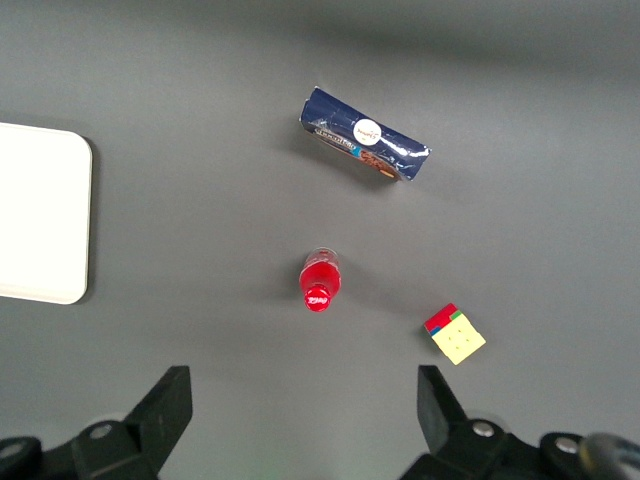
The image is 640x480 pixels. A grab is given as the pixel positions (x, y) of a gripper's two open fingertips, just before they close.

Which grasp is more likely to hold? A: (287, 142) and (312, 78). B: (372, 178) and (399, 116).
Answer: B

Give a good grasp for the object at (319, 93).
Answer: [[353, 156], [374, 114]]

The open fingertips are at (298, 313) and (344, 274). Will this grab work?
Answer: Yes

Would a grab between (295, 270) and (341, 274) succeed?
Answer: No

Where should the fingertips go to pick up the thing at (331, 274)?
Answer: [[294, 283], [340, 288]]

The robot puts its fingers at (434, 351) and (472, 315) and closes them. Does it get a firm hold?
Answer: Yes

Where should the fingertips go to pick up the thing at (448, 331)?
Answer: [[431, 347], [472, 316]]

